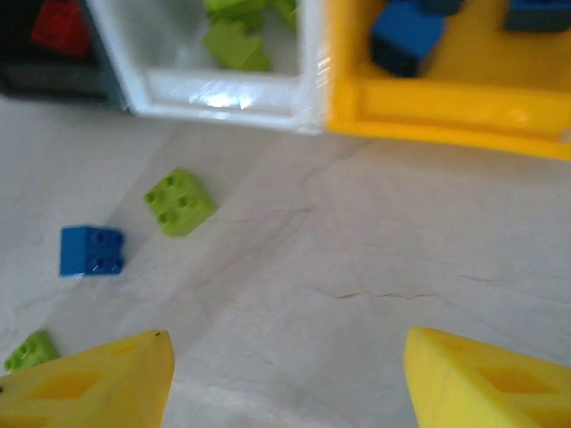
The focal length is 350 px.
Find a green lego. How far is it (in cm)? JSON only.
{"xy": [180, 201], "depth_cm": 20.9}
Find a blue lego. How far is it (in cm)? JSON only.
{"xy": [92, 251], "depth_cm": 21.5}
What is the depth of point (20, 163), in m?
0.28
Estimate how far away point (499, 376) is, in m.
0.07
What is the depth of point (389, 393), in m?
0.18
